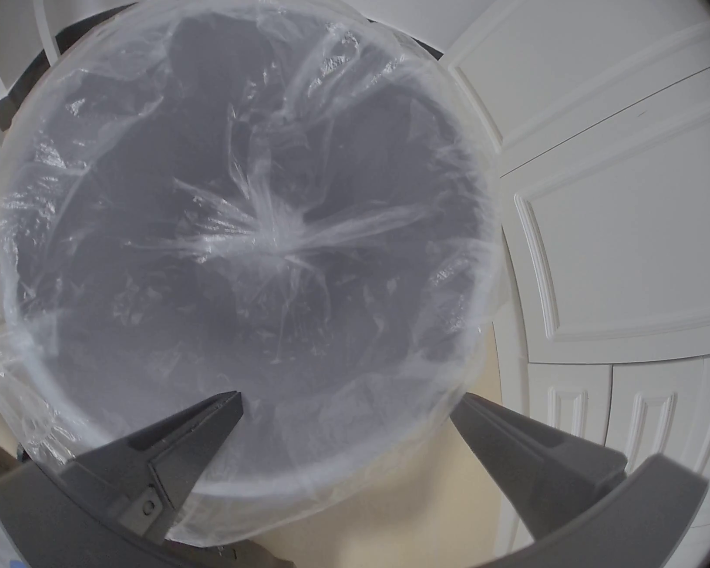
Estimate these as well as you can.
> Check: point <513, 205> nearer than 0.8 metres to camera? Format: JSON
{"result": true}
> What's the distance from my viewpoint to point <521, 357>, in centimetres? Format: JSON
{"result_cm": 43.6}
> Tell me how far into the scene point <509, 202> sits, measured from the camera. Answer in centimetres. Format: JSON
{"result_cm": 41.1}
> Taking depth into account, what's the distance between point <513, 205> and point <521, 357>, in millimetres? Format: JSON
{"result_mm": 335}
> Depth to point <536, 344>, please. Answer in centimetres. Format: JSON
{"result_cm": 39.6}
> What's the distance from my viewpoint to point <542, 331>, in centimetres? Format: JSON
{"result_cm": 38.1}
